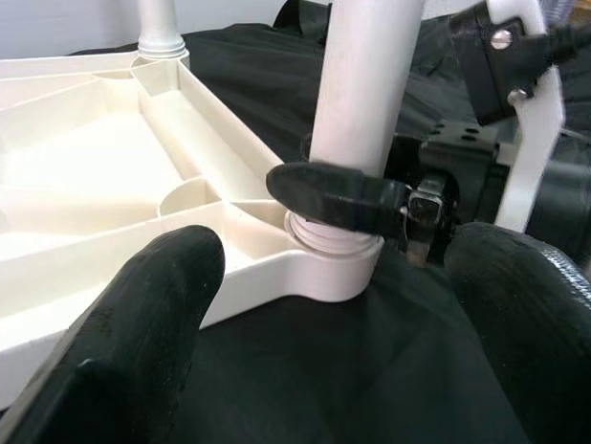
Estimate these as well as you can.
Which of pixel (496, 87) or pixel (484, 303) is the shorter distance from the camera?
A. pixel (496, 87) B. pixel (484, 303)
B
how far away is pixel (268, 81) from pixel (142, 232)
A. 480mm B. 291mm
B
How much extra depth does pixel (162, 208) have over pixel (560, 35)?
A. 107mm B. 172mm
A
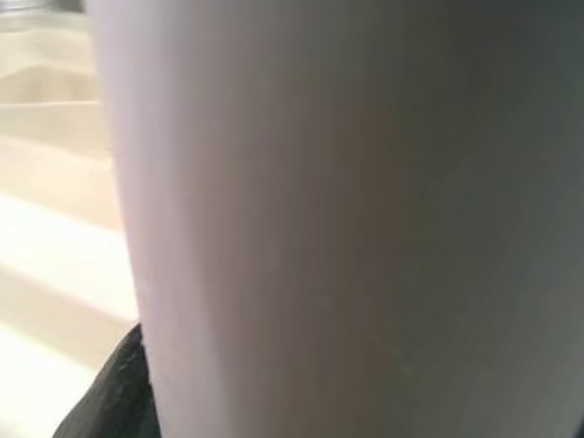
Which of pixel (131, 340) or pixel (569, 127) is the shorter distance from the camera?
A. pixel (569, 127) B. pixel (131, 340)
A
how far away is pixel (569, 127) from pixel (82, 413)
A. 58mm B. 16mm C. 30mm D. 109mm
A
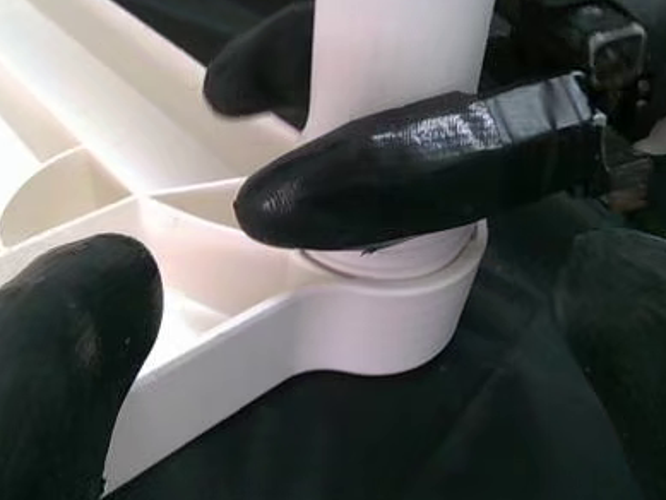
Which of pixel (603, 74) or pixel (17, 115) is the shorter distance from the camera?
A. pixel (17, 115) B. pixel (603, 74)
B
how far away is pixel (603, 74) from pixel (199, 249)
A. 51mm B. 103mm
B
